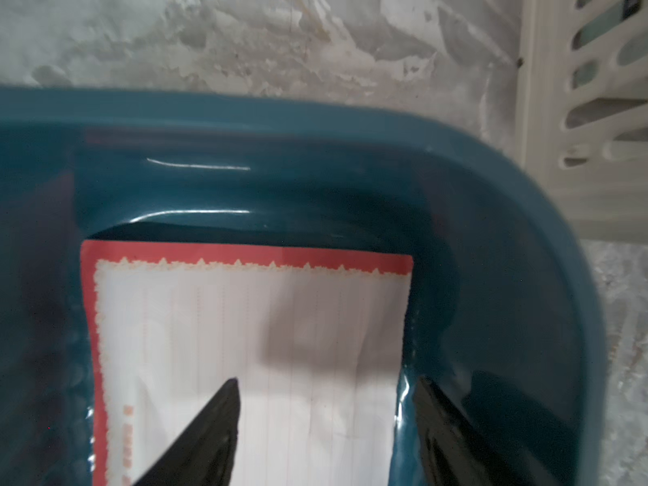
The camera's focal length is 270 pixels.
From the camera, how far is pixel (420, 362)?
Options: 18 cm | 7 cm | 11 cm | 5 cm
Answer:
11 cm
Between pixel (92, 361) and pixel (576, 101), which is further from where the shot was taken?
Options: pixel (576, 101) | pixel (92, 361)
Answer:
pixel (92, 361)
distance camera pixel (288, 224)
Options: 19 cm | 11 cm
Answer:
11 cm
Who is nearer to the camera, pixel (383, 298) or pixel (609, 360)?
Options: pixel (609, 360) | pixel (383, 298)
Answer:
pixel (383, 298)
Determine whether pixel (402, 367) is located at a distance greater than 9.1 cm from the camera.
Options: No | Yes
Answer:
Yes
